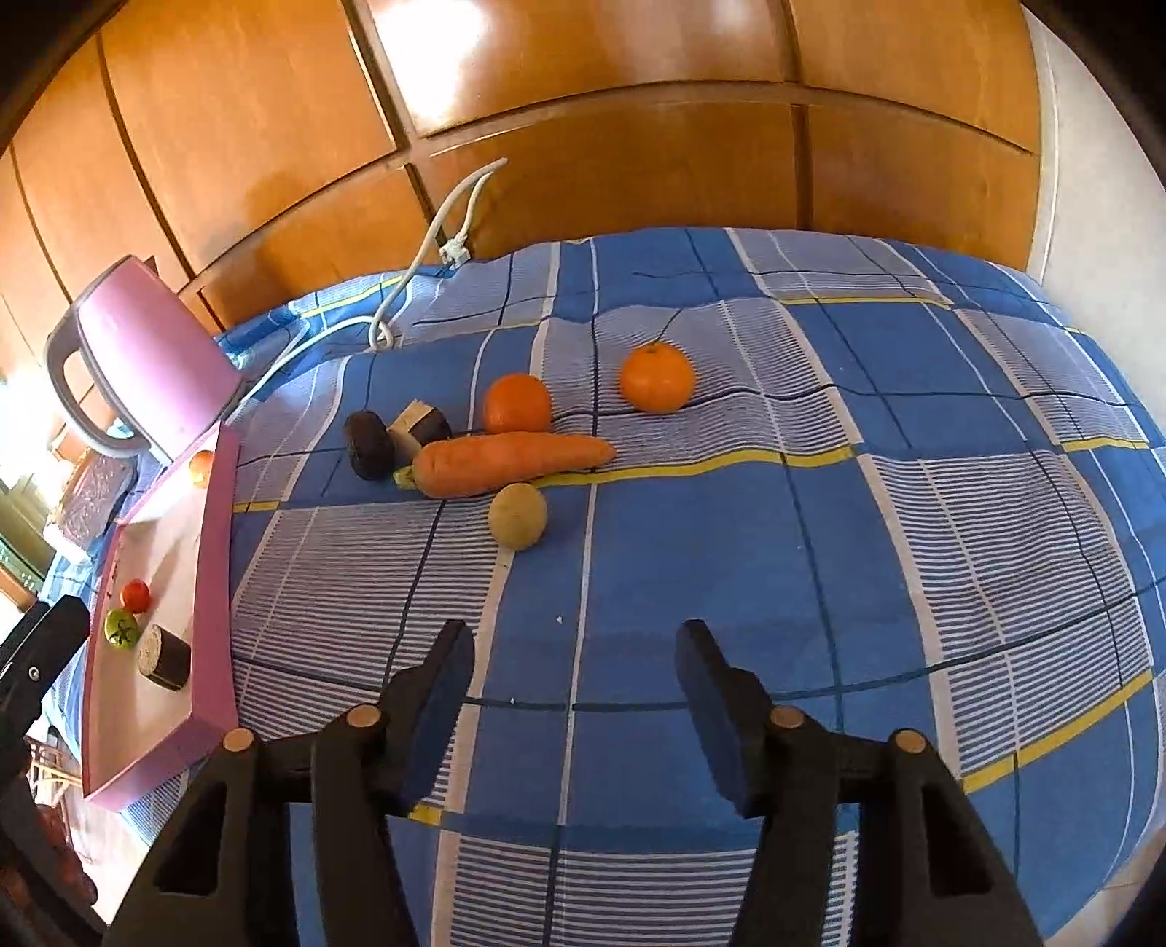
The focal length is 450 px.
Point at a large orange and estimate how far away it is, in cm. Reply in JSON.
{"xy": [657, 379], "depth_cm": 21.3}
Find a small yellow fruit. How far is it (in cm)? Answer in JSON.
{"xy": [516, 517], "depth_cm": 18.5}
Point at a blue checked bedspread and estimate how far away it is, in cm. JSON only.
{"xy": [904, 494], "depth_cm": 16.2}
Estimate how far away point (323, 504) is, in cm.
24.4
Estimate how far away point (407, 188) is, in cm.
35.2
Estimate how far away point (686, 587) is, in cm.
16.5
